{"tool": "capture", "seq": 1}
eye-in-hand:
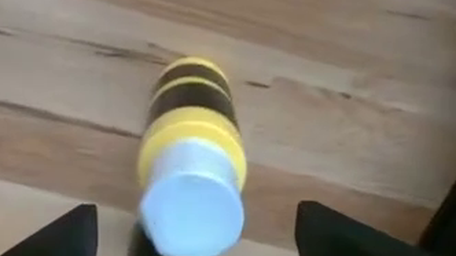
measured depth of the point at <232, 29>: 199mm
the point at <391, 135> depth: 229mm
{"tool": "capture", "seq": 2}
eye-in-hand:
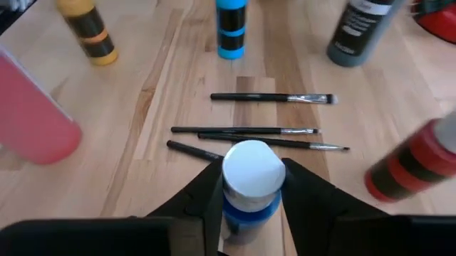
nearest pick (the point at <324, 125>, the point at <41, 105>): the point at <41, 105>
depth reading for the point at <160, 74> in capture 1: 204mm
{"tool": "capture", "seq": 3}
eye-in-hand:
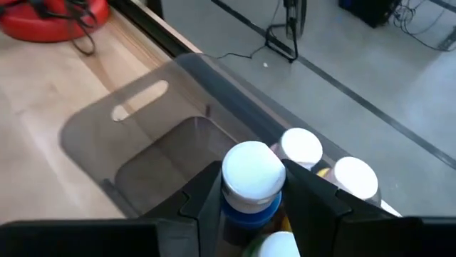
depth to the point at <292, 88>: 1533mm
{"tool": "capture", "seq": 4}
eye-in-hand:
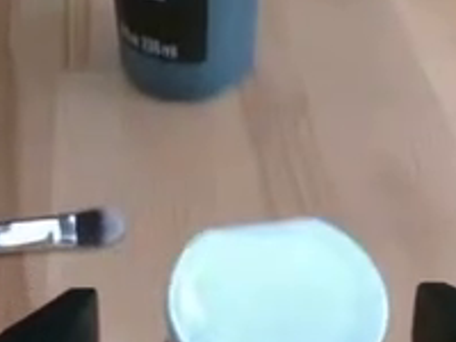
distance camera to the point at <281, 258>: 92mm
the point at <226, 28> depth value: 244mm
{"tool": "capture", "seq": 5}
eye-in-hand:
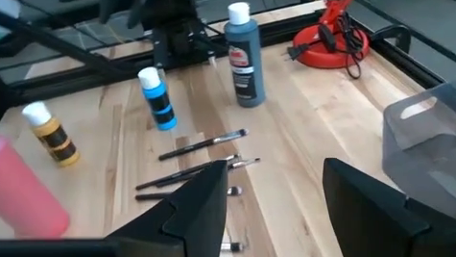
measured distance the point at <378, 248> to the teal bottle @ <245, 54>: 407mm
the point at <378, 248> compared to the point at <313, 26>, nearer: the point at <378, 248>
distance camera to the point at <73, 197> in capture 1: 227mm
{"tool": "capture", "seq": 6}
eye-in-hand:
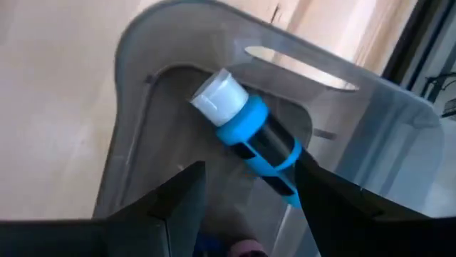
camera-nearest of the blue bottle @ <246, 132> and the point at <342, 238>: the point at <342, 238>
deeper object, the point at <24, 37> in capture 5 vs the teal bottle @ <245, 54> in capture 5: the point at <24, 37> in capture 5
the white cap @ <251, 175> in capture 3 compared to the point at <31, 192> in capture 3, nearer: the white cap @ <251, 175> in capture 3
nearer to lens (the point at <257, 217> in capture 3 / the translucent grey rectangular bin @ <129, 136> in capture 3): the point at <257, 217> in capture 3
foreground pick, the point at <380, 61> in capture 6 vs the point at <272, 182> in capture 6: the point at <272, 182> in capture 6
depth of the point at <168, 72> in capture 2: 272mm
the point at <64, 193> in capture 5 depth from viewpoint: 443mm
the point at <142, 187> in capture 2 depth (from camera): 194mm
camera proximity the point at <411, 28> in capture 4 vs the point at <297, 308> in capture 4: the point at <297, 308> in capture 4
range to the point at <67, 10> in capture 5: 910mm
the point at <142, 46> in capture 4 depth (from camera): 250mm
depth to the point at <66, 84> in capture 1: 203mm
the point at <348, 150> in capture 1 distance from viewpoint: 230mm
